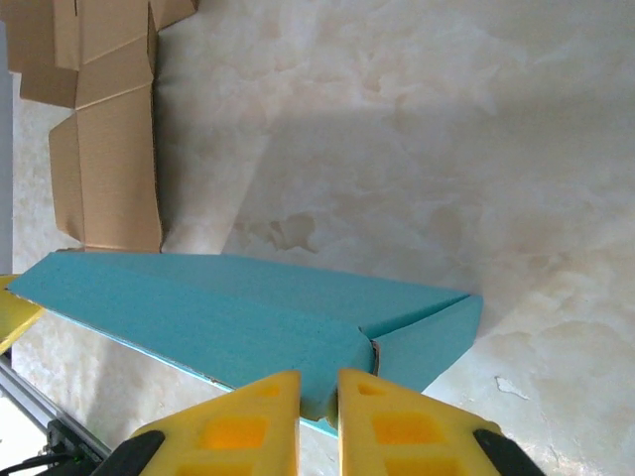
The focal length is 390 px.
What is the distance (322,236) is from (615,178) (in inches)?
6.31

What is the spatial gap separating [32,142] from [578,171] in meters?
0.611

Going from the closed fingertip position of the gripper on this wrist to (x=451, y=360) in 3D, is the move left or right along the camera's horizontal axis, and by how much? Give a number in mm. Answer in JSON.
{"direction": "right", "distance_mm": 62}

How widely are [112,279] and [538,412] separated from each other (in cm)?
21.6

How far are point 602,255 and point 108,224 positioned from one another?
423 mm

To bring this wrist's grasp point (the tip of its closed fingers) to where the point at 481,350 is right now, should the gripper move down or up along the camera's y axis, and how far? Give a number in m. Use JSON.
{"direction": "down", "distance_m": 0.023}

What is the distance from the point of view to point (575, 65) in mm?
180

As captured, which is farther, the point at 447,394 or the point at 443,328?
the point at 447,394

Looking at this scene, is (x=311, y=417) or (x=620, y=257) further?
(x=620, y=257)

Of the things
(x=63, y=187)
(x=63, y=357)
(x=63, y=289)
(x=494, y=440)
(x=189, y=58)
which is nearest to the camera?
(x=494, y=440)

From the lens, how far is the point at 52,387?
513 mm

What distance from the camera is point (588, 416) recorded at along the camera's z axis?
7.21 inches

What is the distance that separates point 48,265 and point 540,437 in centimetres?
27.3

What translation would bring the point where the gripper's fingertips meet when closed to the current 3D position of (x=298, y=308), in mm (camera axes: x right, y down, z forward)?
(-7, -14, 34)

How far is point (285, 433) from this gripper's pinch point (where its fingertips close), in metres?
0.031

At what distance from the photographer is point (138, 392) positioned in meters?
0.396

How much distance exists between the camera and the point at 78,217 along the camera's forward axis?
0.444m

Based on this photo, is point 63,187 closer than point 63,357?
Yes

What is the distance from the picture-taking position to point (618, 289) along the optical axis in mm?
175

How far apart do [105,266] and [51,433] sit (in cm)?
46.2

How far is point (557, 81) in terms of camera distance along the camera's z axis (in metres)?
0.184

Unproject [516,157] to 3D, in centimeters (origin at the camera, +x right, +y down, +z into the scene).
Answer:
(10.0, -4.3, 19.6)

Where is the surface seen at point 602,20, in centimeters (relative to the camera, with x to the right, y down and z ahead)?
(12.8, -10.0, 17.4)

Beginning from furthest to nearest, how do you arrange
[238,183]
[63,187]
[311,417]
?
[63,187]
[238,183]
[311,417]

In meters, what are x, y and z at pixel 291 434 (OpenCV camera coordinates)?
(-0.004, 0.032, 0.064)

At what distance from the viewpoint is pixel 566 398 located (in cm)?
18.8

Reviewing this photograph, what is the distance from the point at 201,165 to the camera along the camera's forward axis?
12.93 inches
